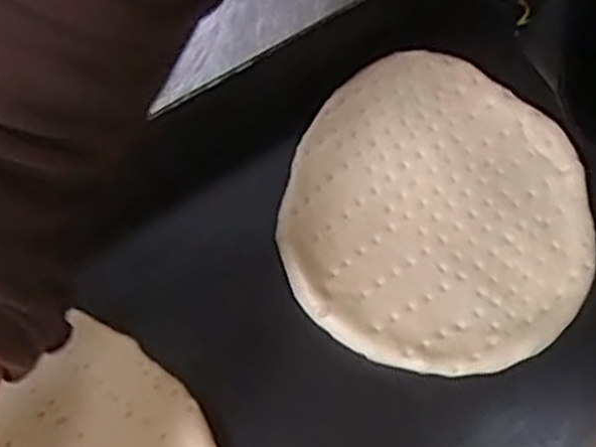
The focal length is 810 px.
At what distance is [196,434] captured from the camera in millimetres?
308

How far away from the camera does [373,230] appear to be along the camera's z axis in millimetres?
347

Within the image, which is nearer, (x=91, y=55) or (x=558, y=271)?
(x=91, y=55)

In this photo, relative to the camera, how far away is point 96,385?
12.42 inches

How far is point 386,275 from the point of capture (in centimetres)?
33.7

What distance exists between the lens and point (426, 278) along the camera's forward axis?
338 millimetres

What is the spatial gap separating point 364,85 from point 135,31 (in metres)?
0.177

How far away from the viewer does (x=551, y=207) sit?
1.145 feet

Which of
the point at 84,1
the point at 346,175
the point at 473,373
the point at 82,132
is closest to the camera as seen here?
the point at 84,1

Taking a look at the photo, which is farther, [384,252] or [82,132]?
[384,252]

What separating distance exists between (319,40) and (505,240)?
0.121 metres

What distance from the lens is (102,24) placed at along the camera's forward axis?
0.203m

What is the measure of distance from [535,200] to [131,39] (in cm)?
20.7

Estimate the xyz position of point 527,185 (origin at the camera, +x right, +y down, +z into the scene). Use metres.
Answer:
(0.101, -0.017, 0.354)

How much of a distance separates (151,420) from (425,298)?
0.120m

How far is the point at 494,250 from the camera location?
0.344 m

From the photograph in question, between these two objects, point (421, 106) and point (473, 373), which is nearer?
point (473, 373)

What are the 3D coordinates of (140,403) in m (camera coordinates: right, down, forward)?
(-0.061, 0.070, 0.315)

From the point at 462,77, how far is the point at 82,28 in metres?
0.216

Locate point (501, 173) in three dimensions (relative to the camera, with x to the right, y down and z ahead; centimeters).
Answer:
(9.1, -2.2, 35.7)

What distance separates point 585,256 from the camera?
13.26 inches

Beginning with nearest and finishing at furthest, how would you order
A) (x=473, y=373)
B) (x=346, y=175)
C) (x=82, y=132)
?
(x=82, y=132)
(x=473, y=373)
(x=346, y=175)
